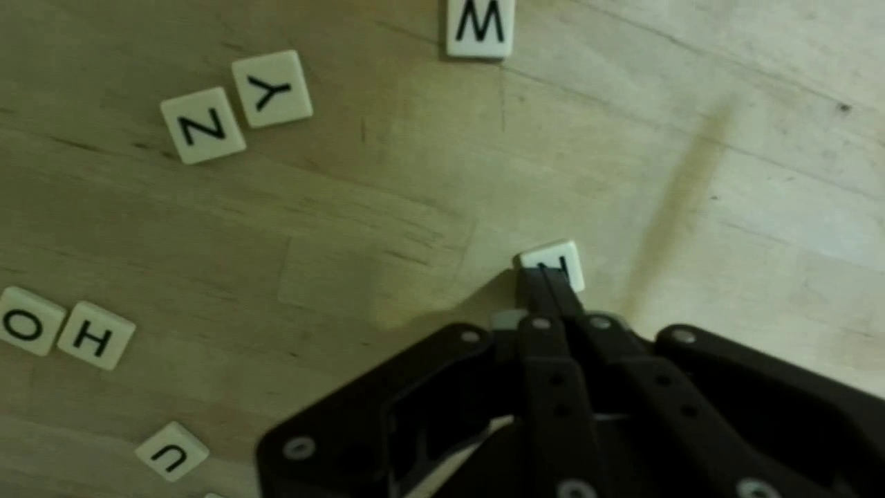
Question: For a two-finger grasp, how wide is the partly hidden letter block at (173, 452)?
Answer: 0.8 inches

